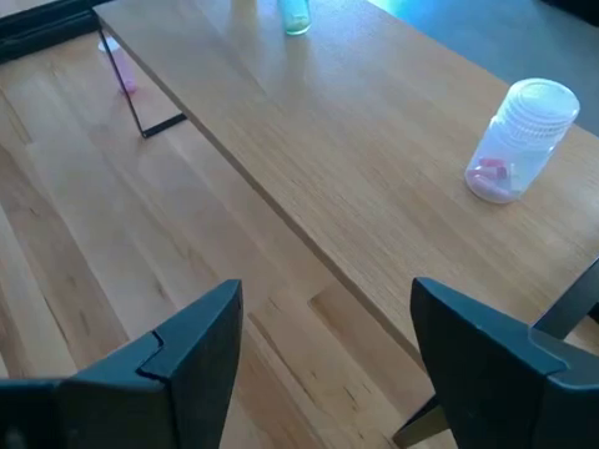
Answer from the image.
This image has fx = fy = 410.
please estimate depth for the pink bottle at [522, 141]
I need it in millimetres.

200 millimetres

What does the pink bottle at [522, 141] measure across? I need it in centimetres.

3.5 centimetres

